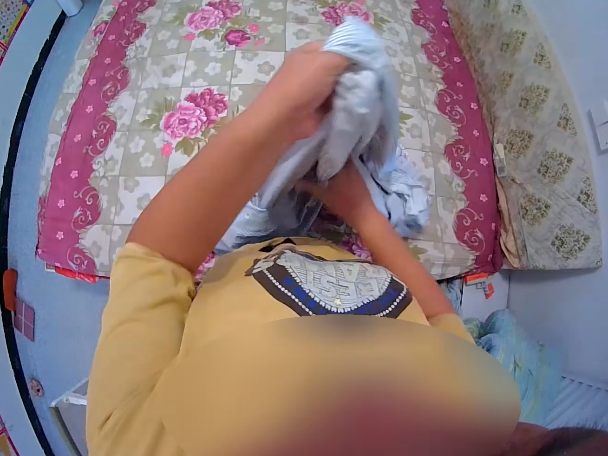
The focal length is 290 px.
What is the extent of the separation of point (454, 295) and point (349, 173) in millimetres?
959

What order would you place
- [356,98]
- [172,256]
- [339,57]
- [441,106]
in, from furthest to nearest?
[441,106]
[172,256]
[356,98]
[339,57]

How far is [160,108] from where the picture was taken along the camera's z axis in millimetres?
977

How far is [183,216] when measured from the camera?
282mm

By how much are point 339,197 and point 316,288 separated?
0.718ft

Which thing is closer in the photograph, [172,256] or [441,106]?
[172,256]

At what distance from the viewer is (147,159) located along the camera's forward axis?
0.959 meters

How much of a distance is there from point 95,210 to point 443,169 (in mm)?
1464

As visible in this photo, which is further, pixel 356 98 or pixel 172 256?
pixel 172 256

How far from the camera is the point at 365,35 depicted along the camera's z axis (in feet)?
0.729

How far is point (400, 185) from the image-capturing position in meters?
0.991

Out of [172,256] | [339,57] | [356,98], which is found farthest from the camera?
[172,256]

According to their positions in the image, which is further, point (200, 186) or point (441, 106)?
point (441, 106)

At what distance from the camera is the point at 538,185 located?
86.0cm

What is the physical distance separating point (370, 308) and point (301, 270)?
8.4cm

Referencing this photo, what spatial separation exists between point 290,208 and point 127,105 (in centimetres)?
87.6

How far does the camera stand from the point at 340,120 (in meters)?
0.268

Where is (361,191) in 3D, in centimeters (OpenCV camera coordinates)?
(9.4, -5.9, 46.2)

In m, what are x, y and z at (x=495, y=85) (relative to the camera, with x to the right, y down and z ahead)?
(0.907, -0.649, 0.994)

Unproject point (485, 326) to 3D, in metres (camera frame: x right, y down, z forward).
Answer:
(0.695, 0.388, 0.887)

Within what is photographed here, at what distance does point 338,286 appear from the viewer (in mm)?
310

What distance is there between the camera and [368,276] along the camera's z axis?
32.5 cm

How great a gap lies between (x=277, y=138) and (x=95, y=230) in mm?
1041
